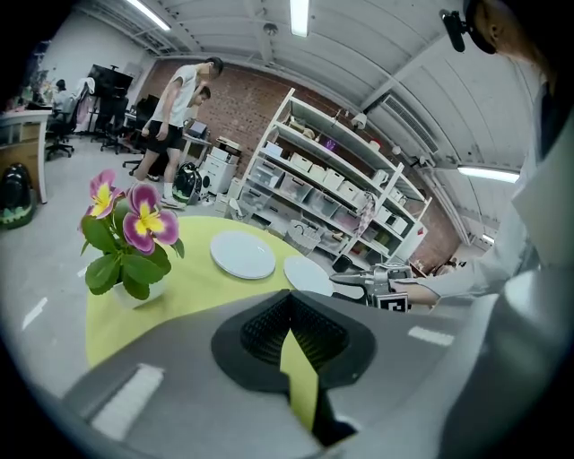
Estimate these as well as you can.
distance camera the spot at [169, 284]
15.0 centimeters.
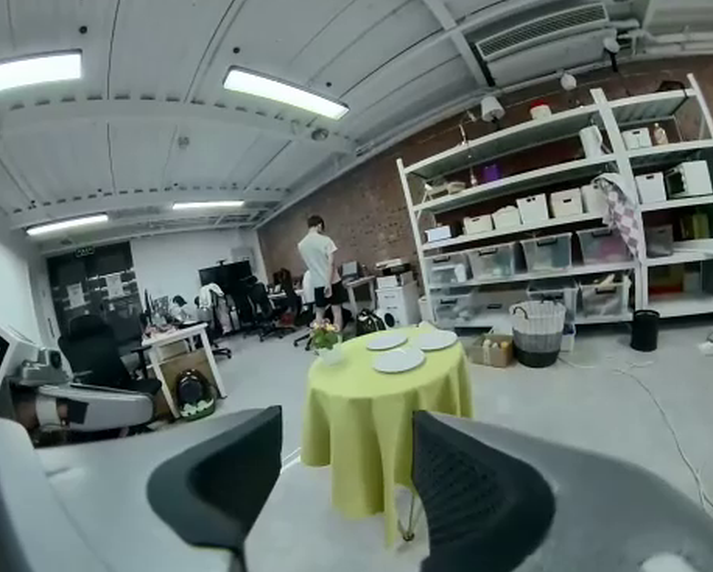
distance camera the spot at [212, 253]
479.6 centimeters.
